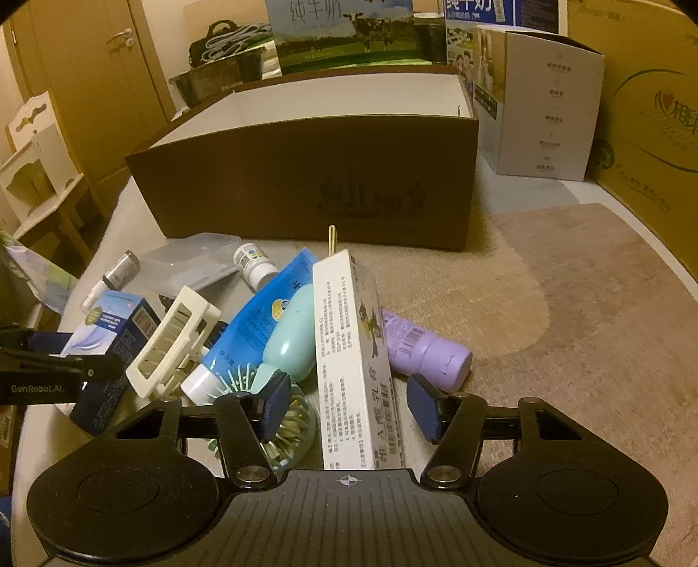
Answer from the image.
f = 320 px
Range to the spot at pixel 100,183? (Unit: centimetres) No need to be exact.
149 centimetres

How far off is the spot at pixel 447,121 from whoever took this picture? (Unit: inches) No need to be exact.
7 inches

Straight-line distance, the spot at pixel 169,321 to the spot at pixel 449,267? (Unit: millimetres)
218 millimetres

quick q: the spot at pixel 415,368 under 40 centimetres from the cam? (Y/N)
Y

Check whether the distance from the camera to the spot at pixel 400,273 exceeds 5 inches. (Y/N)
Y

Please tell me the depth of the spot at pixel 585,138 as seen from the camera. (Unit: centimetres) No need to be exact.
28 centimetres

